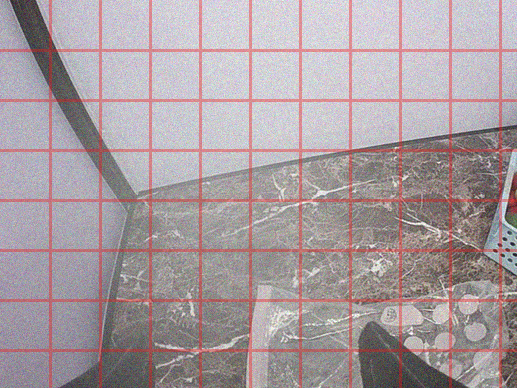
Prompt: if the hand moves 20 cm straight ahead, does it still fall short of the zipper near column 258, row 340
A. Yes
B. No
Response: B.

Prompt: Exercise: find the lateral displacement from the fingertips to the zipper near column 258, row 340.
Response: 0.5 cm right

